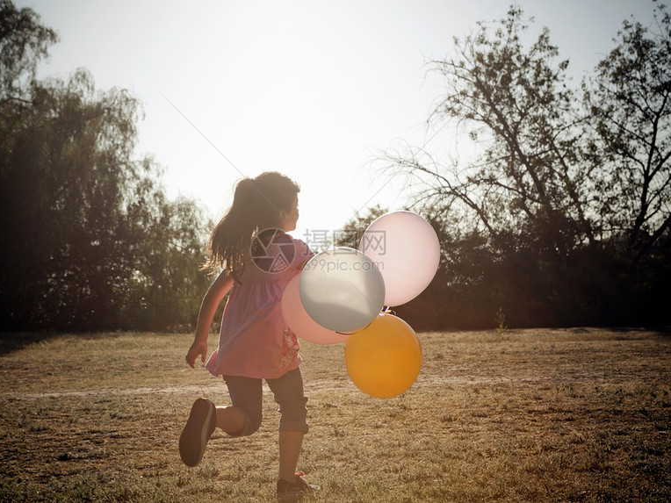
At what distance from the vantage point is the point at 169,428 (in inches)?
171

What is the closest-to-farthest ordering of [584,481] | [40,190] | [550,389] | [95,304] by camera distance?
1. [584,481]
2. [550,389]
3. [40,190]
4. [95,304]

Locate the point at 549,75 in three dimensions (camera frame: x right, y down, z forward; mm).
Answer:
(7793, -6441, 19711)

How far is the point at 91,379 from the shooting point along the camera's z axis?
7.51 meters

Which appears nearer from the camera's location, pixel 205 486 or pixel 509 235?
pixel 205 486

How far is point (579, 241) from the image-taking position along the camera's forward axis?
1900 cm

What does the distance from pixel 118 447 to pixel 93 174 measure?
1646 cm

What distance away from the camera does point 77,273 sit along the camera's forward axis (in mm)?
19072

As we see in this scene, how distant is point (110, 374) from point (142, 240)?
42.8ft

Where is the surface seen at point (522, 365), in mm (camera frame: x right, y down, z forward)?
(2672, 1638, 7733)

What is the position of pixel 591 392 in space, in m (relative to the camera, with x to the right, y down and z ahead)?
(2.52, 1.39, 5.34)

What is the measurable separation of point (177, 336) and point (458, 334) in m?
8.27

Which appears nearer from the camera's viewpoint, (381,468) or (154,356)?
(381,468)

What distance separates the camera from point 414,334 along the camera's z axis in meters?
2.99

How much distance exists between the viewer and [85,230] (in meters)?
18.9

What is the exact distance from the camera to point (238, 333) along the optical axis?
2.76 meters

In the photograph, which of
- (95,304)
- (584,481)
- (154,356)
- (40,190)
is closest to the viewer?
(584,481)

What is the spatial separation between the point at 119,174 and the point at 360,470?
60.1 feet

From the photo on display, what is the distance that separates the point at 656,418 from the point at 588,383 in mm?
1790

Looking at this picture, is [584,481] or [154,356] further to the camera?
[154,356]

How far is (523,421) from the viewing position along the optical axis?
14.0ft

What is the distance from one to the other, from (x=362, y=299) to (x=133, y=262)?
19196 mm

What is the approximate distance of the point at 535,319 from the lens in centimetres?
1862
